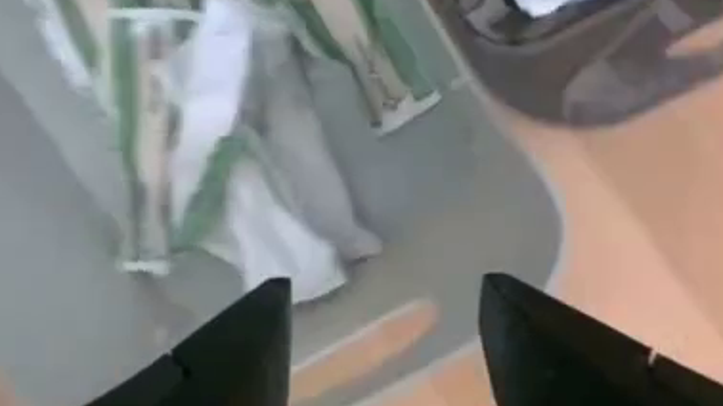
- Approach-axis distance from fingertips to the grey tray near x=477, y=209, please. Round it.
- It's 9 centimeters.
- Check: the dark tray near x=609, y=56 lies to the left of the end effector? Return a boolean.
- false
- Should the gripper go up or down in the onboard camera view so it's aimed squarely at the dark tray near x=609, y=56?
- Shift up, then it points at the dark tray near x=609, y=56.
